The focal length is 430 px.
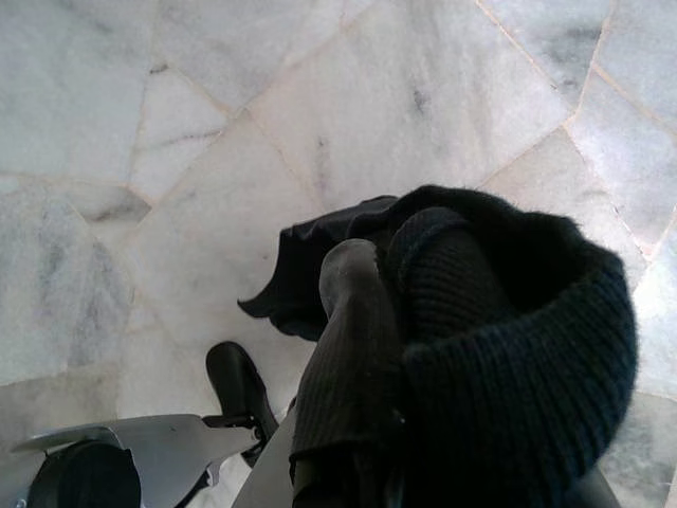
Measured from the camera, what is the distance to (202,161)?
2.214 ft

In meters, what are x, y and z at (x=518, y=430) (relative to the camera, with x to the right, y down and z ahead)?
(0.030, 0.030, 0.071)

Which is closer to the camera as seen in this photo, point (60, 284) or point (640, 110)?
point (640, 110)

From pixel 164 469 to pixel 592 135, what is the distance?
65.8cm

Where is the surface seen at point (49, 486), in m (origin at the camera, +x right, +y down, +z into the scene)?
(-0.191, 0.154, 0.282)

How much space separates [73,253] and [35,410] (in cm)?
27.5

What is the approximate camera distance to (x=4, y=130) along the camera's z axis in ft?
2.410

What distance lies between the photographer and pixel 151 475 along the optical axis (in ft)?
1.167

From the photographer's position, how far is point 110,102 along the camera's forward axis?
27.61 inches

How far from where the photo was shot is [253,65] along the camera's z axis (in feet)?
2.187

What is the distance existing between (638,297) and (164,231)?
70.9cm

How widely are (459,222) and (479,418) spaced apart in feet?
0.112

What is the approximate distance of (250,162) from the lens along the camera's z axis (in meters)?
0.664

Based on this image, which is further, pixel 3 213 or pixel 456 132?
pixel 3 213

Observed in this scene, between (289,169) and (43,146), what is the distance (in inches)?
17.05

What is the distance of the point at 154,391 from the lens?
69.2 cm

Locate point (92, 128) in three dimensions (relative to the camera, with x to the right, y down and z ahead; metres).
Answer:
(-0.410, -0.205, 0.706)

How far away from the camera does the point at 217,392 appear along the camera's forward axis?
1.898ft

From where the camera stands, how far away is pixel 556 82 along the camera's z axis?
60.7 cm

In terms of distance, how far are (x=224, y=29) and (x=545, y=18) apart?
0.483m

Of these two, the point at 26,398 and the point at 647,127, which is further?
the point at 26,398
